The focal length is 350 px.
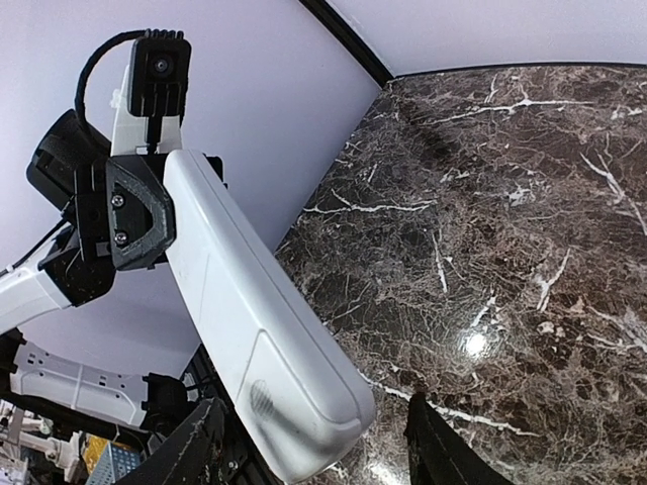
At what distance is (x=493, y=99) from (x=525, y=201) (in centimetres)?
20.2

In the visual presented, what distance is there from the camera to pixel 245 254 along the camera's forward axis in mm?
101

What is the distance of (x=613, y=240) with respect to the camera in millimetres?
246

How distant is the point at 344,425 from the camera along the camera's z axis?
0.07 m

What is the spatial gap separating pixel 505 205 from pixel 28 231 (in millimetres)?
723

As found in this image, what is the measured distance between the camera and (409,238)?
0.44 meters

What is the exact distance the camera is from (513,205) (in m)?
0.35

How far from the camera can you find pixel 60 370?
13.80 inches

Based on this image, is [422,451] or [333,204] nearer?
[422,451]

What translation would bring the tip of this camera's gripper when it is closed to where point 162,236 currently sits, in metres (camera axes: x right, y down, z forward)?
(-0.066, -0.055, 0.046)

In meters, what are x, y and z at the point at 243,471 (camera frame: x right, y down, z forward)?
(-0.103, 0.332, 0.422)

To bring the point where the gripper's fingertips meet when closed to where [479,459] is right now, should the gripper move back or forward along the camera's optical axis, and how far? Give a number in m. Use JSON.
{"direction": "back", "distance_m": 0.034}

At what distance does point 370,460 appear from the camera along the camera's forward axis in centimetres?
31.7

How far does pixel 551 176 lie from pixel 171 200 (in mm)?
386

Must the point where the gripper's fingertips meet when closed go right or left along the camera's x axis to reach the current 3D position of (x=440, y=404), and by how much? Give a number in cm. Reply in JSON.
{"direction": "right", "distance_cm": 12.4}

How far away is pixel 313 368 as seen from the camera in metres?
0.08

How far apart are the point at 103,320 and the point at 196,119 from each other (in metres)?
0.42

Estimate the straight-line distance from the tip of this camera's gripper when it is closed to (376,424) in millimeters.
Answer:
291

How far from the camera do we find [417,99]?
58.4 cm

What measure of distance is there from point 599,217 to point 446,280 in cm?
18.6

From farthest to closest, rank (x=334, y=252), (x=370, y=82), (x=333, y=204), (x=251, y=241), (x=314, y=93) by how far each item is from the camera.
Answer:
1. (x=370, y=82)
2. (x=314, y=93)
3. (x=333, y=204)
4. (x=334, y=252)
5. (x=251, y=241)

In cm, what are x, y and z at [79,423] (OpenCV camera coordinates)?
(-50.2, 38.6, 55.3)

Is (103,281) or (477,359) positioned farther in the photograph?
(477,359)

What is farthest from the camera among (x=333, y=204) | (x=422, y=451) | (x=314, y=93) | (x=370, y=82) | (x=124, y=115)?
(x=370, y=82)

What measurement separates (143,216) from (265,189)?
505 mm

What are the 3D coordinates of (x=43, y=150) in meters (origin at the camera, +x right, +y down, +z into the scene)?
(-0.210, -0.072, 0.206)

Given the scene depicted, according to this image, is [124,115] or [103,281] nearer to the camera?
[124,115]
